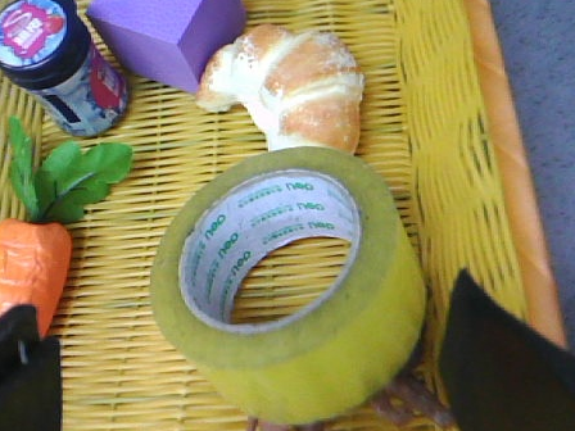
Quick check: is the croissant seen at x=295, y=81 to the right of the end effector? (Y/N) Y
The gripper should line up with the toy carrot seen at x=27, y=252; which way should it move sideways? Left
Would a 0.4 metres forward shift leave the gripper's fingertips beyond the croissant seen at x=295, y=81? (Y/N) Y
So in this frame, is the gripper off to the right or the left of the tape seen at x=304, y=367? Left
